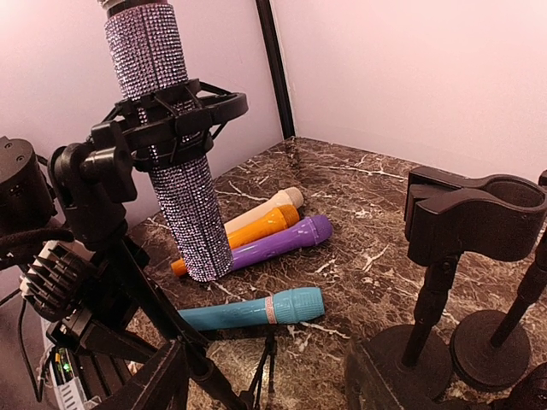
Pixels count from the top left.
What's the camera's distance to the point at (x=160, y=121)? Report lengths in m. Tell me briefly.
Somewhere near 0.12m.

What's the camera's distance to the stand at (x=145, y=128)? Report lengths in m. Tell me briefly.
Somewhere near 0.12m.

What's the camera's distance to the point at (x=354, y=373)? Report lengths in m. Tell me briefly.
Somewhere near 0.08m.

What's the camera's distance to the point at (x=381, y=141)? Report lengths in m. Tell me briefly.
Somewhere near 0.71m.

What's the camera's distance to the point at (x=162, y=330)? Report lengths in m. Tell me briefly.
Somewhere near 0.14m.

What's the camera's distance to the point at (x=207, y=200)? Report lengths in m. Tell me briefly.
Somewhere near 0.18m.

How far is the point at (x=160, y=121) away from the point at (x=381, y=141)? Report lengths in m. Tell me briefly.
Roughly 0.70m in a straight line.

